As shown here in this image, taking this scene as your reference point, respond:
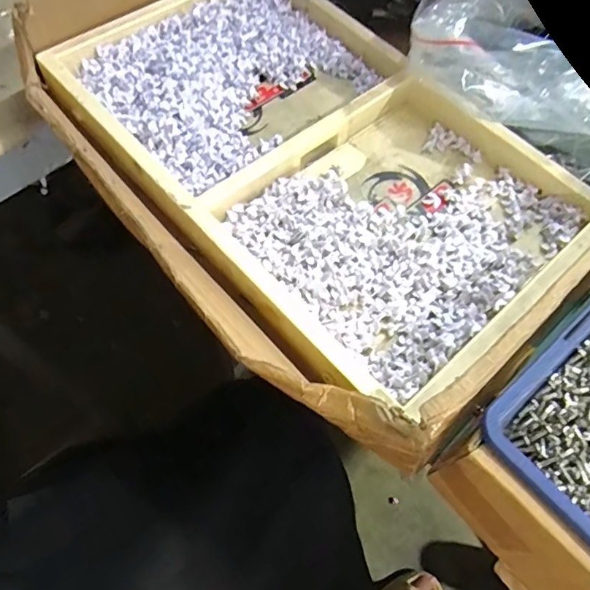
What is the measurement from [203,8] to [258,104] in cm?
8.5

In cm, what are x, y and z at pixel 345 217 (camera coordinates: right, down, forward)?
(2.9, -4.5, 28.1)

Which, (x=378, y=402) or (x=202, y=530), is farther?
(x=202, y=530)

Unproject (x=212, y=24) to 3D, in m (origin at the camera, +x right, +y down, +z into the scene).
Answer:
(-0.058, -0.190, 0.341)

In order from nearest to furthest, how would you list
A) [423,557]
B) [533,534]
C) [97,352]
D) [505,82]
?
1. [533,534]
2. [505,82]
3. [423,557]
4. [97,352]

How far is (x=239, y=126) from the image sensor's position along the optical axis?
31.5 centimetres

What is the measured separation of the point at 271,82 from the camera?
340 mm

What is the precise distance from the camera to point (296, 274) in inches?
10.25

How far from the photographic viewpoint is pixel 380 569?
86.5 centimetres

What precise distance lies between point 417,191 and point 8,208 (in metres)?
1.156

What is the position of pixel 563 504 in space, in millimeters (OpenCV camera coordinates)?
(103, 81, 180)

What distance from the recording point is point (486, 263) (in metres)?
0.275

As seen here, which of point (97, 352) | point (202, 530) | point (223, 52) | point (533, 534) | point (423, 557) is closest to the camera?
point (533, 534)

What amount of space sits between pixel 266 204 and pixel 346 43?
0.516 feet

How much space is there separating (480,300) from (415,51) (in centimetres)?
17.2

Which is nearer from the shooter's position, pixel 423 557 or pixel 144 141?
pixel 144 141

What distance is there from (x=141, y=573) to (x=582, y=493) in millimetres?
293

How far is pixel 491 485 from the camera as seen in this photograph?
18.2cm

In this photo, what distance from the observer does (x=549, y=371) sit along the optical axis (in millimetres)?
205

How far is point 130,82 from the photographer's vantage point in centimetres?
31.6

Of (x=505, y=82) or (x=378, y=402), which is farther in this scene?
(x=505, y=82)

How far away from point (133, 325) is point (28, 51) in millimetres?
847

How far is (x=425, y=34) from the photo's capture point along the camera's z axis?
0.305 meters
